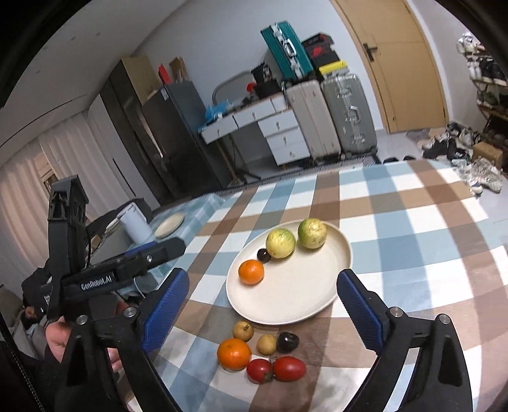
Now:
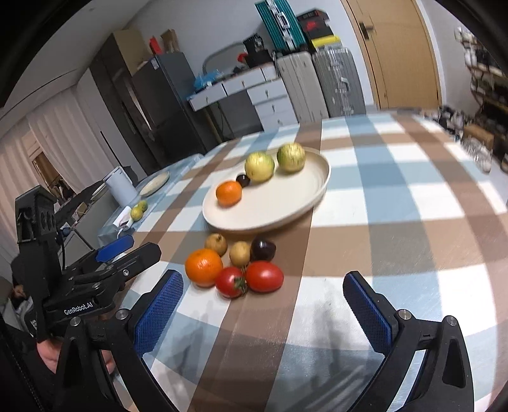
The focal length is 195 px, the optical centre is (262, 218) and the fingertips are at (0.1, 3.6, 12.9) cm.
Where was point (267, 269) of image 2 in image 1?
[292, 363]
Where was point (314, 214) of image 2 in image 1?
[334, 304]
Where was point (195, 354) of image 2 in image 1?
out of view
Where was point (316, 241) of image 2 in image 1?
[335, 333]
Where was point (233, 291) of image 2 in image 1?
[262, 380]
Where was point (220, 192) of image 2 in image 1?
[243, 272]
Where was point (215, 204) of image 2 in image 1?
[238, 282]
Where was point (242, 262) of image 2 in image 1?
[268, 352]
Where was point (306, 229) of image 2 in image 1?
[326, 319]
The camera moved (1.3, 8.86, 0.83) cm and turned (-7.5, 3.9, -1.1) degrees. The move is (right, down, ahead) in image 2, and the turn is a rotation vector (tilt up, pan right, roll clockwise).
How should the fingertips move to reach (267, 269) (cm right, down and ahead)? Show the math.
In image 1: (292, 363)
Lens distortion: too large to triangulate
Estimated depth ≈ 17.5 cm
Right of the camera = (x − centre x) × depth ÷ focal length = (267 − 262) × 17.5 ÷ 195 = 0.4 cm
Down from the camera = (y − centre y) × depth ÷ focal length = (269 − 218) × 17.5 ÷ 195 = 4.6 cm
Offset = (right, down, depth) − fingertips = (0.4, 4.6, 17.5) − (0.1, 3.6, 12.9) = (0.3, 1.0, 4.6) cm
Between the fingers? no
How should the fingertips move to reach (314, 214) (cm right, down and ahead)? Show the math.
In image 1: (334, 304)
Lens distortion: too large to triangulate
Estimated depth ≈ 23.8 cm
Right of the camera = (x − centre x) × depth ÷ focal length = (314 − 262) × 23.8 ÷ 195 = 6.3 cm
Down from the camera = (y − centre y) × depth ÷ focal length = (214 − 218) × 23.8 ÷ 195 = -0.5 cm
Offset = (right, down, depth) − fingertips = (6.3, -0.5, 23.8) − (0.1, 3.6, 12.9) = (6.2, -4.1, 10.9) cm
Between the fingers? no
